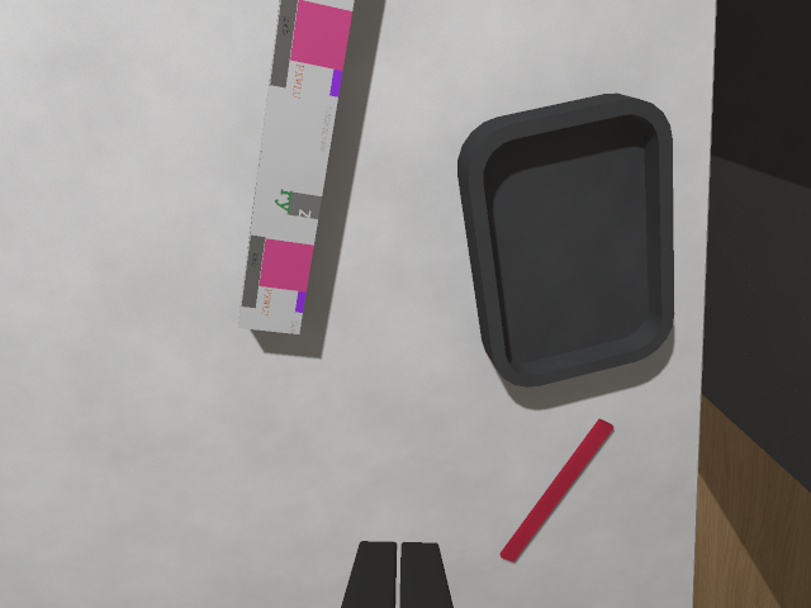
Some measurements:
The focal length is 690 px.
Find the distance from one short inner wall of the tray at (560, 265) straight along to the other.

About 5.7 inches.

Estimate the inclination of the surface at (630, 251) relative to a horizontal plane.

About 0°.

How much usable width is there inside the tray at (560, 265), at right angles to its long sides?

About 3.9 inches.

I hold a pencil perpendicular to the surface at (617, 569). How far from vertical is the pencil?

About 0°.

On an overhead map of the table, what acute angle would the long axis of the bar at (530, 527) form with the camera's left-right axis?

About 59°.

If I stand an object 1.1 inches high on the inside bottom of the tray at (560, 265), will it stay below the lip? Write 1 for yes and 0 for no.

0

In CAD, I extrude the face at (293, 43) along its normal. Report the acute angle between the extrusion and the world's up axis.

About 0°.

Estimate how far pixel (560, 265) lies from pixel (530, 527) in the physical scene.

About 8.0 inches.

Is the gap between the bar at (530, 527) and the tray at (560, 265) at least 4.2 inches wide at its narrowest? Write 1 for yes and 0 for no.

0

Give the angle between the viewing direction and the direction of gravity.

About 25°.

